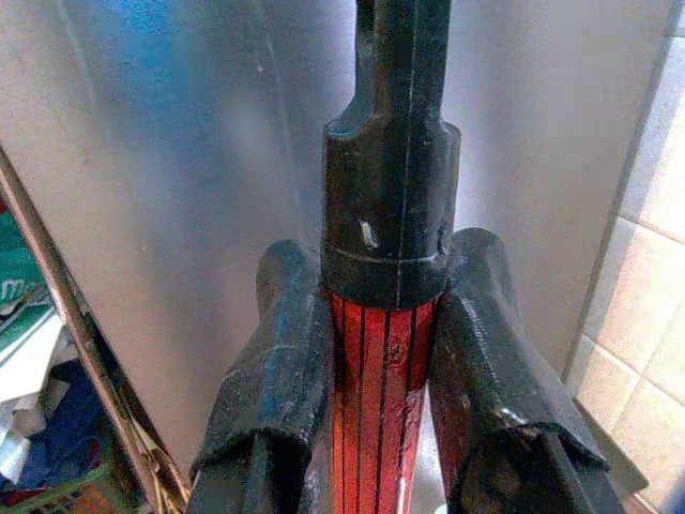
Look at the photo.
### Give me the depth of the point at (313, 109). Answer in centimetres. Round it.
~29 cm.

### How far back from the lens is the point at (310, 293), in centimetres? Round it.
~8 cm.

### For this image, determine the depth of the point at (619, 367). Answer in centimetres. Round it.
~71 cm.

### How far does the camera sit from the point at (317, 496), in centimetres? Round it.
~6 cm.

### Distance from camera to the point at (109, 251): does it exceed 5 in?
Yes.

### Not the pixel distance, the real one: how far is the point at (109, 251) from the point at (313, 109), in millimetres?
~162 mm.

